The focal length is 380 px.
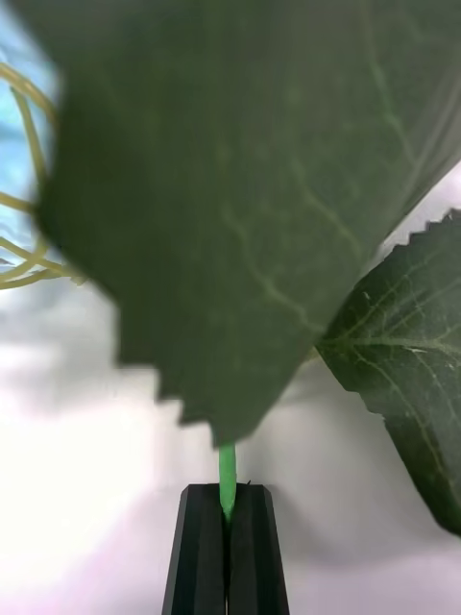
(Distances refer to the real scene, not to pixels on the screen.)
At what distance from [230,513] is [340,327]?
0.180 feet

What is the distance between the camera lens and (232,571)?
82 millimetres

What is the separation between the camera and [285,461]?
0.109 meters

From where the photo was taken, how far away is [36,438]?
0.108 meters

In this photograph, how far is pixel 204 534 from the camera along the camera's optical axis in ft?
0.284

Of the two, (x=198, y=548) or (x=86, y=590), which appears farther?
(x=86, y=590)

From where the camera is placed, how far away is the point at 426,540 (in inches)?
4.29

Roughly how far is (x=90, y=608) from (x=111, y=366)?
0.070 metres

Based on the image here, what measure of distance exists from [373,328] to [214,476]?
6.1 centimetres

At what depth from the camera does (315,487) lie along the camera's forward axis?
109mm

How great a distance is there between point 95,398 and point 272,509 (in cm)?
5.7

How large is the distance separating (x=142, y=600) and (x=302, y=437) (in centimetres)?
6.5

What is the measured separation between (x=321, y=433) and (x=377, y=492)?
2.4cm

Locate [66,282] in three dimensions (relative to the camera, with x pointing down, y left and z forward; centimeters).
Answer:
(-0.7, 4.7, 10.9)

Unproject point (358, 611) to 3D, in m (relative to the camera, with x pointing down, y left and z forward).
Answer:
(0.088, -0.038, 0.108)

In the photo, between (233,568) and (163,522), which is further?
(163,522)

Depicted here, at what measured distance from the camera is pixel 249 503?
0.312 feet

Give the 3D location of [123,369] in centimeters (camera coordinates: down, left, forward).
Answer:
(1.8, 3.0, 10.9)

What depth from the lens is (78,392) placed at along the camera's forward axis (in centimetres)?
10.9

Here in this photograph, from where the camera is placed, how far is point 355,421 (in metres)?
0.109
